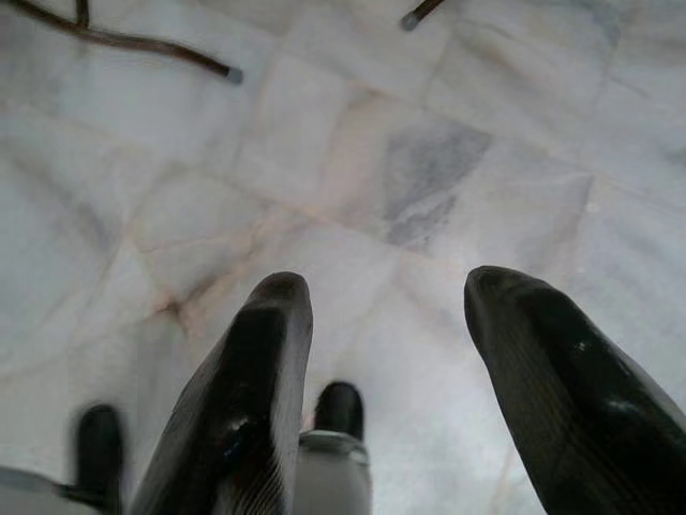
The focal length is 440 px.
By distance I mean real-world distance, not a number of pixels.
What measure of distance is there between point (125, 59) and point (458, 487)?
0.945 metres

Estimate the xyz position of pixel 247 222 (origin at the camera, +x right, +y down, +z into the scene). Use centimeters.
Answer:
(-15.4, -4.9, 70.3)

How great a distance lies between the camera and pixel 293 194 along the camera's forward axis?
71.4 centimetres

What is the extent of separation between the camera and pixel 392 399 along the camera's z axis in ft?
2.081

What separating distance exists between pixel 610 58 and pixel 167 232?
2.876ft

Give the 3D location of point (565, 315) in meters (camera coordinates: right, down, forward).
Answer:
(0.036, 0.010, 0.069)

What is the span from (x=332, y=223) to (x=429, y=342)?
0.240 m

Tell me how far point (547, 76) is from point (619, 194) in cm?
25.7

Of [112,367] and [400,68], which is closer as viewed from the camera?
[112,367]

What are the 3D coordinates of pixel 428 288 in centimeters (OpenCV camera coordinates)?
(13.5, 5.5, 67.5)

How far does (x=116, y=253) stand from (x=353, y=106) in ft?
1.543

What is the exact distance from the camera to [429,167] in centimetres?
72.4

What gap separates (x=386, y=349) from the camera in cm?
65.3

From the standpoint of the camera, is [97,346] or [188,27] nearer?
[97,346]

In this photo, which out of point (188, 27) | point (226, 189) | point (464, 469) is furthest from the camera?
point (188, 27)

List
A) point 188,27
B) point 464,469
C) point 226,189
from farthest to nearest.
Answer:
point 188,27 → point 226,189 → point 464,469

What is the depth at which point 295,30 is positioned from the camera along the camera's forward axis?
0.828 meters

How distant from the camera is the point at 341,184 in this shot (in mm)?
718

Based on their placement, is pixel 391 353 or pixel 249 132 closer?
pixel 391 353

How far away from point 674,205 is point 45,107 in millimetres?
1156

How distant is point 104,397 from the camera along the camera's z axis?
64.0cm

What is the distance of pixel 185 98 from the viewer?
2.604ft

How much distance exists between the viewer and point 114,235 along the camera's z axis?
0.705 m
